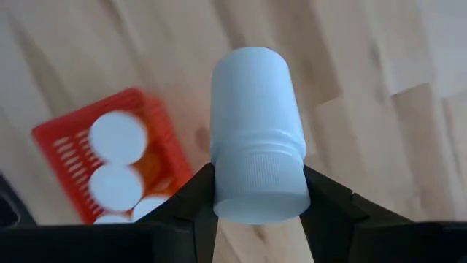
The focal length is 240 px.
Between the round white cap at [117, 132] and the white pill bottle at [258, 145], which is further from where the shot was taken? The round white cap is the farther one.
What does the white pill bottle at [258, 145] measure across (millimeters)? 37 mm, roughly.
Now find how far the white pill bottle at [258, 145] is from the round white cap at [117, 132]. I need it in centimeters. Looks like 15.1 cm.
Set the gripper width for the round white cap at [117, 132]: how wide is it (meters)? I'd estimate 0.047 m.
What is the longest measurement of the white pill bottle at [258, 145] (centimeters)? 7.7 cm.
